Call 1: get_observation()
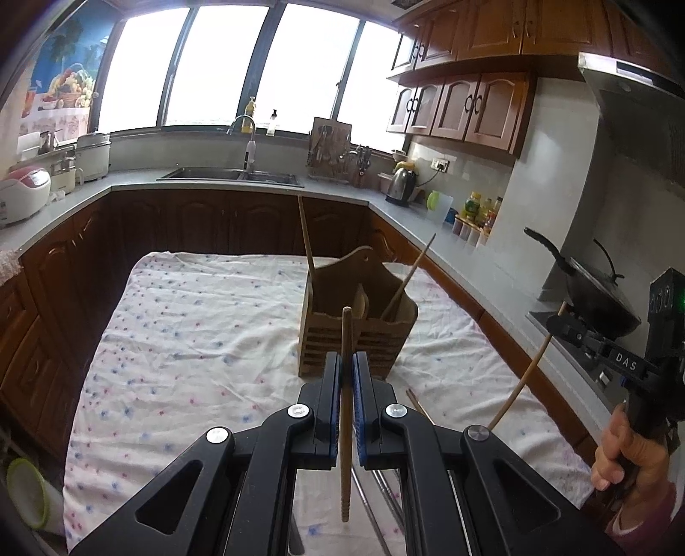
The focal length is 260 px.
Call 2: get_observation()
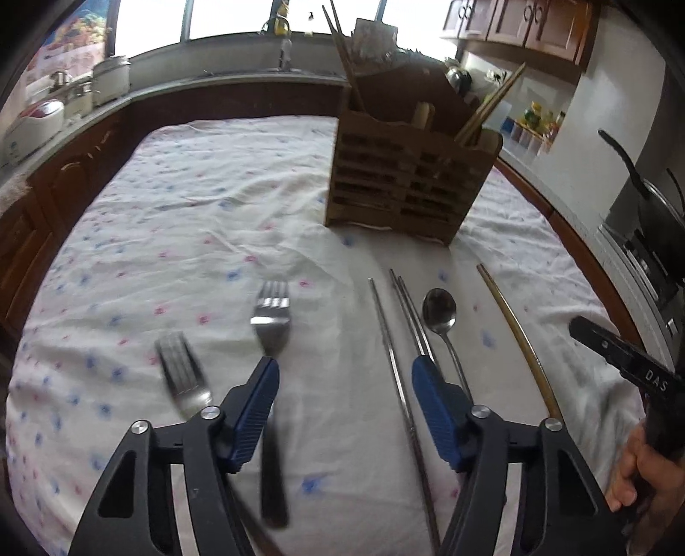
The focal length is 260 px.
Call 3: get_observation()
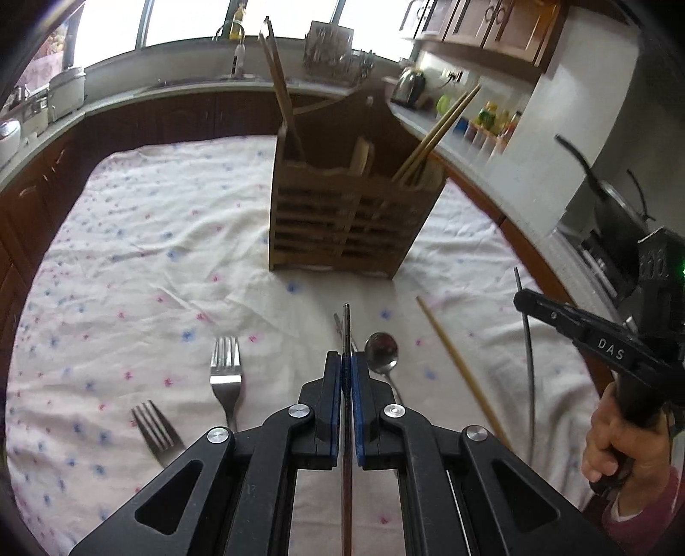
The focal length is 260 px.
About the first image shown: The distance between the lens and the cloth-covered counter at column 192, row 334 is 376 mm.
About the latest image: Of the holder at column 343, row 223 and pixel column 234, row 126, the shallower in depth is the holder at column 343, row 223.
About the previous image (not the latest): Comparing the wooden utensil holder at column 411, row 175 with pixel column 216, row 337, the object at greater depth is the wooden utensil holder at column 411, row 175.
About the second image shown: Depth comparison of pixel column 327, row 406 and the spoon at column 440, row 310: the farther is the spoon at column 440, row 310.
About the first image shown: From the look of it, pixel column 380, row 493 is 241 mm from the camera.
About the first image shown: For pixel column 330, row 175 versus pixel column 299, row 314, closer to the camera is pixel column 299, row 314.
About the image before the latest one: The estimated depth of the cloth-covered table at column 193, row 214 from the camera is 234 mm.
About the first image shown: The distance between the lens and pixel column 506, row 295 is 707 mm.
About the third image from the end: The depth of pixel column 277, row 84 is 1409 mm.
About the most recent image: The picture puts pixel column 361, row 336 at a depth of 241 mm.
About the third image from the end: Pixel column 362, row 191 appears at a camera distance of 1597 mm.
